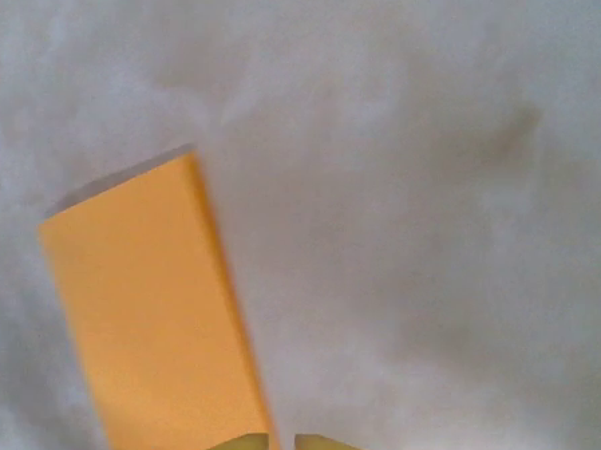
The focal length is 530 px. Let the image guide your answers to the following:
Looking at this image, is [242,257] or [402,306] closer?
[402,306]

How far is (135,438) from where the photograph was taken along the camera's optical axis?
192 mm

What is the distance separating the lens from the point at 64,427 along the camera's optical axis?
0.777 ft

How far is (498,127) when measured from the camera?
0.09 m

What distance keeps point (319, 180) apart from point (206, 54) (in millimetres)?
44

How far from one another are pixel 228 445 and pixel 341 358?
44 millimetres

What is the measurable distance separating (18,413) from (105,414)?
107 millimetres

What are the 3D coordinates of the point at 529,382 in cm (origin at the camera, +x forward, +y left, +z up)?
(9.3, -4.1, -2.8)

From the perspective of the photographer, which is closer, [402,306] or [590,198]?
[590,198]

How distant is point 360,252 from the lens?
0.366 ft

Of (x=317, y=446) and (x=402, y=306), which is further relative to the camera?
(x=402, y=306)

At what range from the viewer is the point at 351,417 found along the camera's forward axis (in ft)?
0.40

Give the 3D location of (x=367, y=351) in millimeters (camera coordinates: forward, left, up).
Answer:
(115, -15, -28)

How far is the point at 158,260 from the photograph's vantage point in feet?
0.53

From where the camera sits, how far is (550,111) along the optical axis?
8.4 centimetres

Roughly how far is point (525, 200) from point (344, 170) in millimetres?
36

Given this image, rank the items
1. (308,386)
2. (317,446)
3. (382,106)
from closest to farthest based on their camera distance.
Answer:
1. (317,446)
2. (382,106)
3. (308,386)

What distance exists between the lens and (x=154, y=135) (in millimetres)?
150

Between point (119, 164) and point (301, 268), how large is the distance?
0.08m

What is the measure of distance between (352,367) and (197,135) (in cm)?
7.0

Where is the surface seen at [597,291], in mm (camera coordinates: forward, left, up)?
(84, -47, -11)

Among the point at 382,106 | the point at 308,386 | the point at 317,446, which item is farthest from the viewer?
the point at 308,386

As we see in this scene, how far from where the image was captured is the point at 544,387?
3.61 inches
